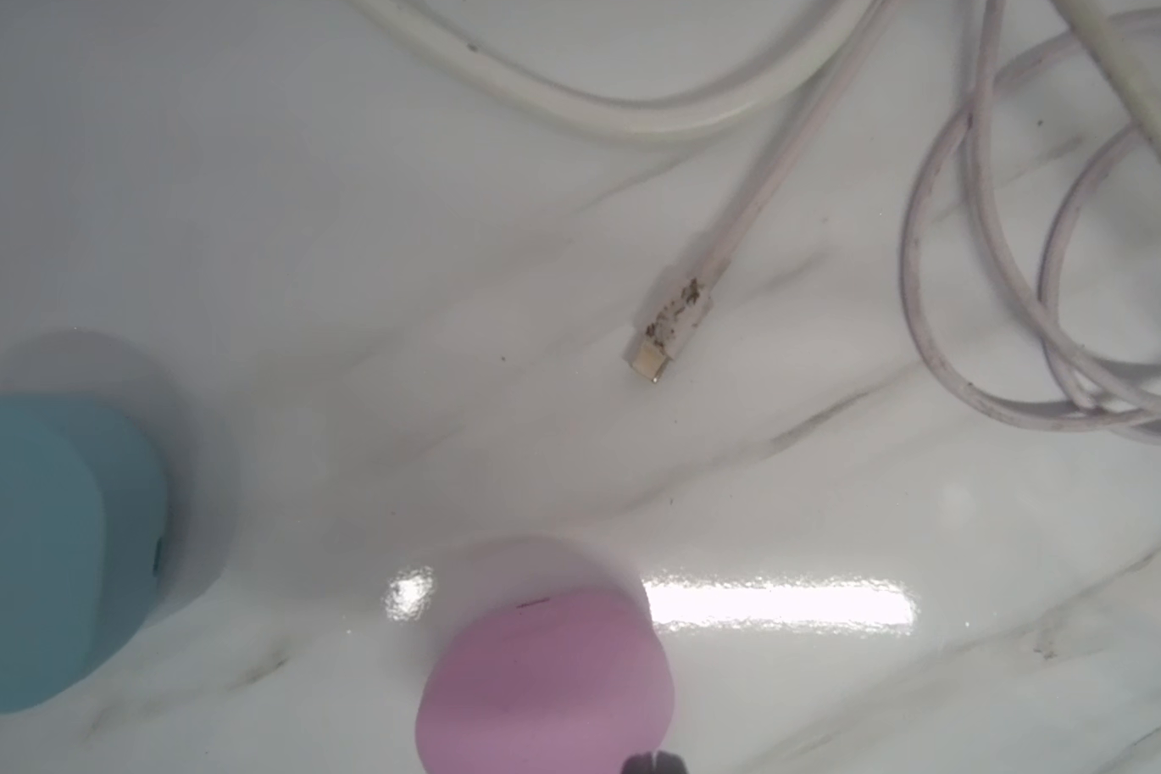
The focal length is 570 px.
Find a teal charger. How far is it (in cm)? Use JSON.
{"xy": [12, 491], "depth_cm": 10.7}
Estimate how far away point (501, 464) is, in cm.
14.0
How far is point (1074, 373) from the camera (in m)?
0.158
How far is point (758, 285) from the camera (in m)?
0.140
